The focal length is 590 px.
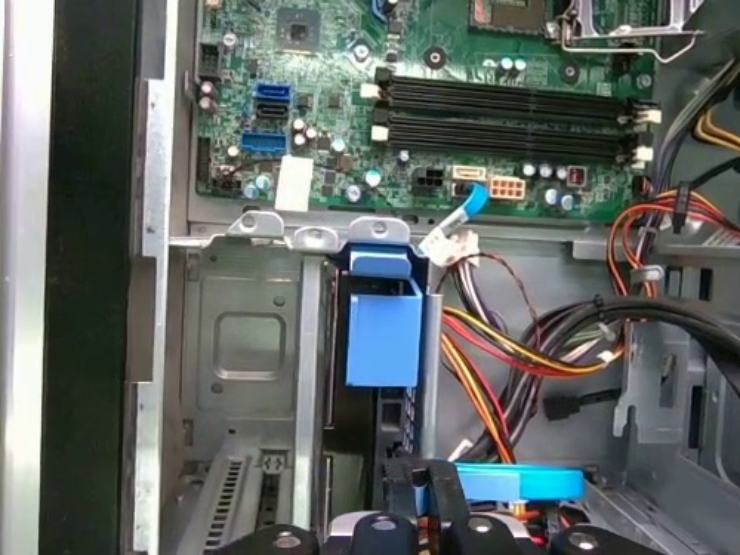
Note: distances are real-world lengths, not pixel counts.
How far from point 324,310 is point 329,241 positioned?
22mm

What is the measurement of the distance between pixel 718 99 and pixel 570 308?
13.9 centimetres

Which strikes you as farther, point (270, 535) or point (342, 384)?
point (342, 384)

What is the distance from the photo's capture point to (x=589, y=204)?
0.317 metres

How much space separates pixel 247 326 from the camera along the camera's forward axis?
12.39 inches

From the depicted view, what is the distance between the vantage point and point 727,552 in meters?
0.255

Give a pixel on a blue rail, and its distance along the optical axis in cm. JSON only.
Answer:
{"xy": [520, 484], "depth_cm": 20.5}

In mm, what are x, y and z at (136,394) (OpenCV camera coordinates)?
(-59, 30, 151)

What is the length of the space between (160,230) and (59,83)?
0.041m

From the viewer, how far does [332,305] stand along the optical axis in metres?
0.172

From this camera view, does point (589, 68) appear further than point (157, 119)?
Yes

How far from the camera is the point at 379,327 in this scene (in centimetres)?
16.6

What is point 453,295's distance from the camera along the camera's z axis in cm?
31.6

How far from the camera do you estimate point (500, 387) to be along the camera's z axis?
12.91 inches

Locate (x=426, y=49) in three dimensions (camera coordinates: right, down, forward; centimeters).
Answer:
(3.0, -11.9, 30.0)

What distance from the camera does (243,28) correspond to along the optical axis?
0.289 metres

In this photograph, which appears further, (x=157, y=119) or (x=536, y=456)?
(x=536, y=456)

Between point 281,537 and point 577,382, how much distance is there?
0.268 m
